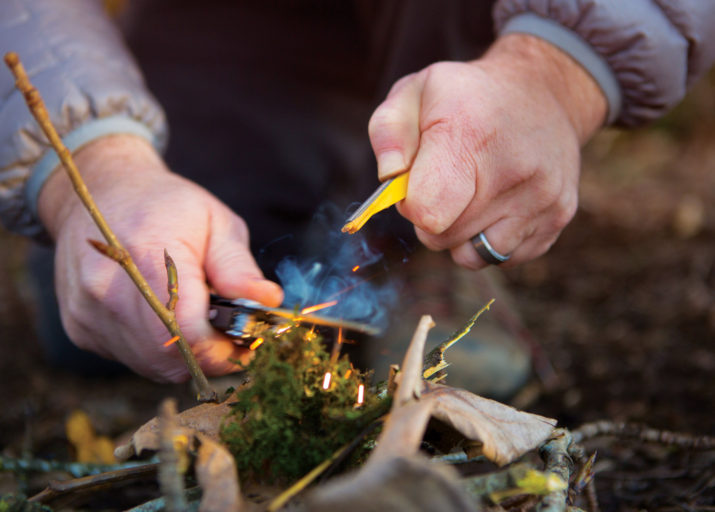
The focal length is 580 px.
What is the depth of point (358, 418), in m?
0.197
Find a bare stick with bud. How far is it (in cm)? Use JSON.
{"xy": [108, 234], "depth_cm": 22.6}
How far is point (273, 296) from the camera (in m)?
0.296
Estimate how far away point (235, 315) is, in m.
0.289
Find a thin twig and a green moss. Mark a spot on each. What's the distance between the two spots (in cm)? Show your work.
Thin twig: pixel (91, 481), depth: about 21.6 cm
Green moss: pixel (297, 408), depth: about 20.3 cm
Gap in the image plane: about 8.4 cm
Depth gap = 21.6 - 20.3 = 1.3 cm
Distance = sqrt(gap in the image plane^2 + depth gap^2) = sqrt(8.4^2 + 1.3^2) = 8.5 cm
